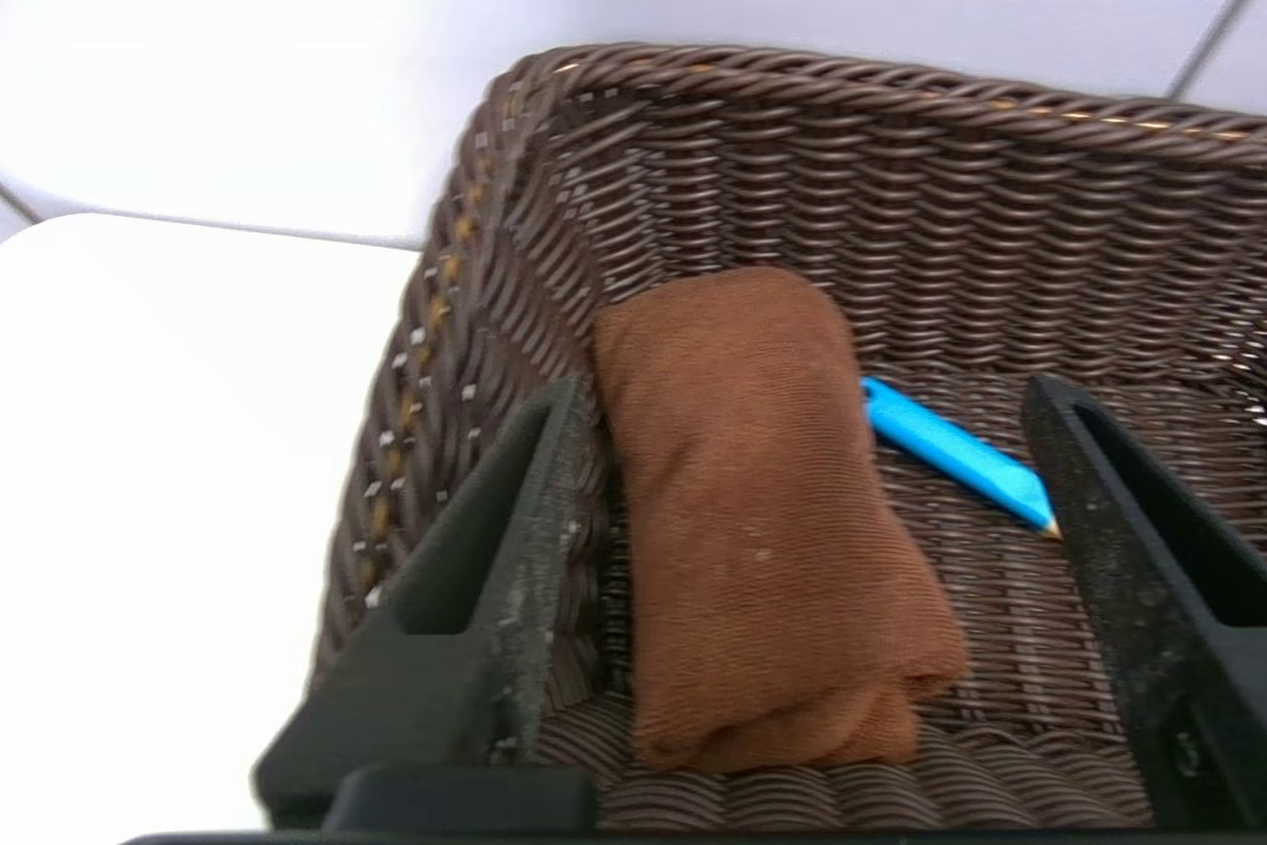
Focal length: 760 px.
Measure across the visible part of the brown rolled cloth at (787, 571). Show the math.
Actual span ≈ 13.4 cm
Opposite edges: (759, 267), (806, 764)
Span in pixels = √((806 − 759)² + (764 − 267)²) = 499 px
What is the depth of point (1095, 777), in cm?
20.5
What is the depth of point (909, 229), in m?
0.233
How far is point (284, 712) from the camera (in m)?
0.223
